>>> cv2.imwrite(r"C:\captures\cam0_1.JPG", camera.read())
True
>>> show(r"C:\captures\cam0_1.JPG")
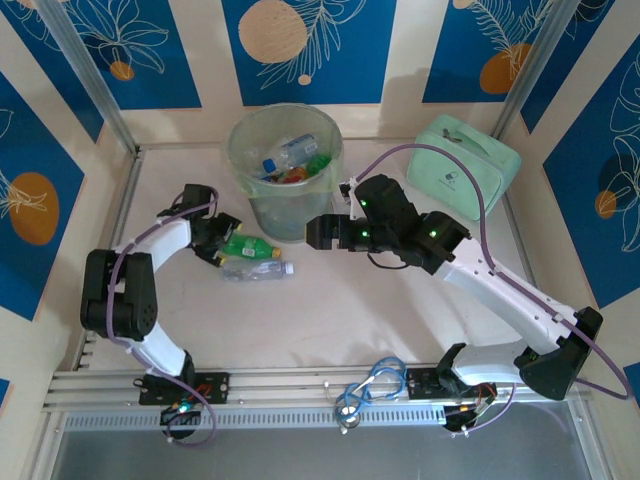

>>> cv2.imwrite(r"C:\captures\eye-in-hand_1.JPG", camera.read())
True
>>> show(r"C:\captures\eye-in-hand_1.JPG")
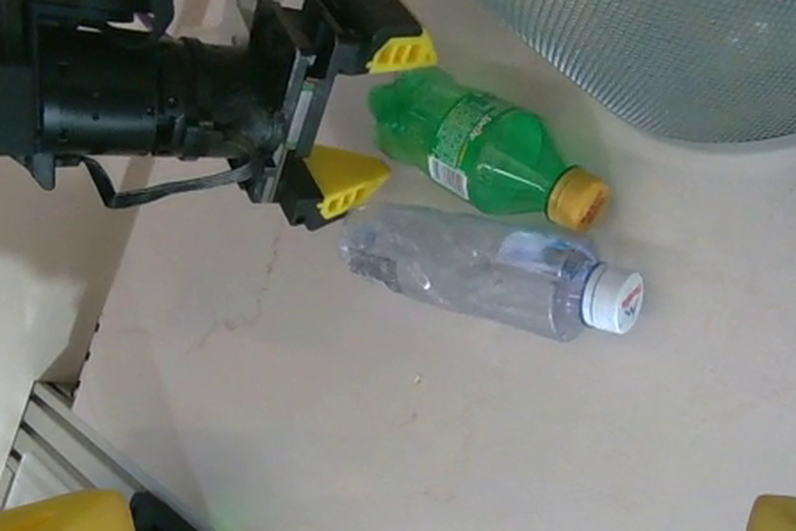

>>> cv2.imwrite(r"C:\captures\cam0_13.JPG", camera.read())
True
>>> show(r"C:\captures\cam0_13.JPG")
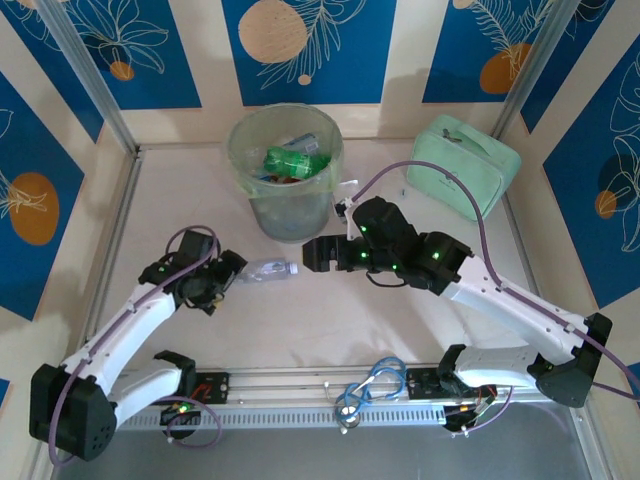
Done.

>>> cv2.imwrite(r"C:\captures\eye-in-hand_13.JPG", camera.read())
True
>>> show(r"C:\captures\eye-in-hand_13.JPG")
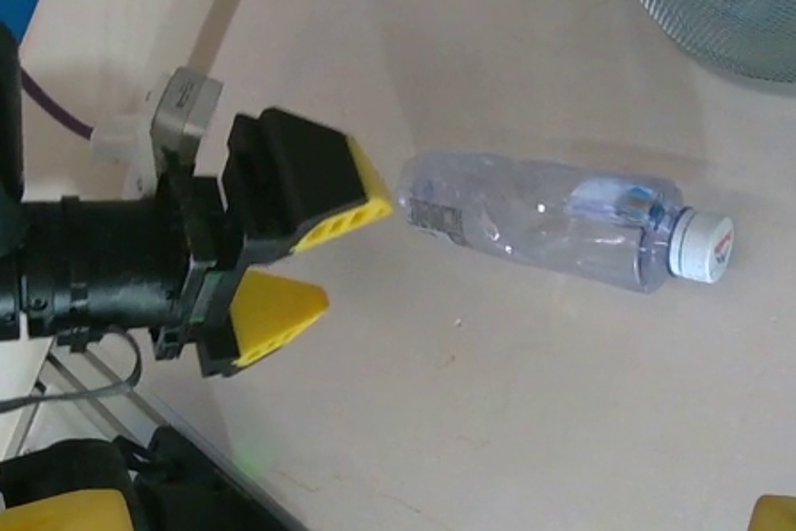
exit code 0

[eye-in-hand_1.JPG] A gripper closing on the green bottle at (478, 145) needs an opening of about 57 mm.
